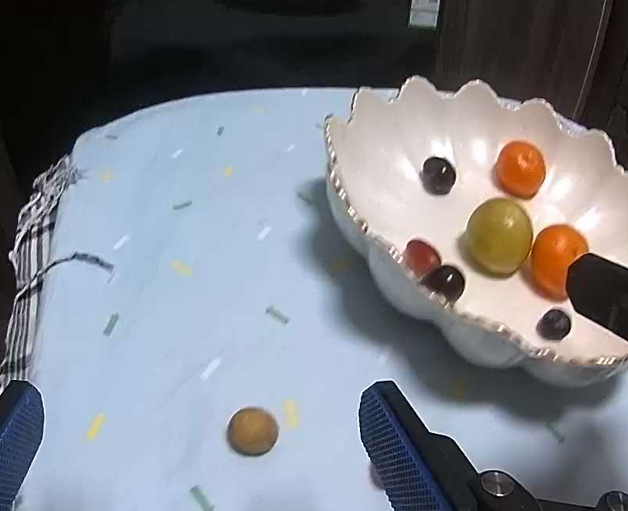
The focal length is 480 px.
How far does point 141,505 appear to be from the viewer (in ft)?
0.595

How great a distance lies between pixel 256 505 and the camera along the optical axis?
0.193m

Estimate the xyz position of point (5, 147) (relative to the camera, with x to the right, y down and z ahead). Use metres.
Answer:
(-0.398, -0.148, 0.528)

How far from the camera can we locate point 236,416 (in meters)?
0.207

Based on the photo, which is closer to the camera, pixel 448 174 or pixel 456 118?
pixel 448 174

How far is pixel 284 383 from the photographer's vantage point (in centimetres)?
24.1

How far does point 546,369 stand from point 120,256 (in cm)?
25.5

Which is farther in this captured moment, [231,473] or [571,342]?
[571,342]

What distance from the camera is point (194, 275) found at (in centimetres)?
28.5

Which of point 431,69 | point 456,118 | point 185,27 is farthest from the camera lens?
point 431,69

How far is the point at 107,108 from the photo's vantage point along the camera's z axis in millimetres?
540

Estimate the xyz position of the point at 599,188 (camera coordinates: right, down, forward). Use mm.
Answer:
(247, -55, 356)

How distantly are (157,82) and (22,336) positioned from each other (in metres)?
0.401

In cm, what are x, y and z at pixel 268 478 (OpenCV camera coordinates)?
(-1.7, 10.1, 20.3)

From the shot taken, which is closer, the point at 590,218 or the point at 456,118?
the point at 590,218

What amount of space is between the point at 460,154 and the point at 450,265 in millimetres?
155

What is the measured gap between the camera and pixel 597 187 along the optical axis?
1.173ft

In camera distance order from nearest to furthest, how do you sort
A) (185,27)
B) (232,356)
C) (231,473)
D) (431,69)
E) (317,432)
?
(231,473) → (317,432) → (232,356) → (185,27) → (431,69)

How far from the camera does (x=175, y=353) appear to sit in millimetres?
243

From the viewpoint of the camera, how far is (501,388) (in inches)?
10.05

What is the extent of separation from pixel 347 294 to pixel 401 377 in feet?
0.207

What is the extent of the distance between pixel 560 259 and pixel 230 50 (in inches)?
17.09

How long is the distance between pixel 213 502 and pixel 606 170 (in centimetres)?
38.2
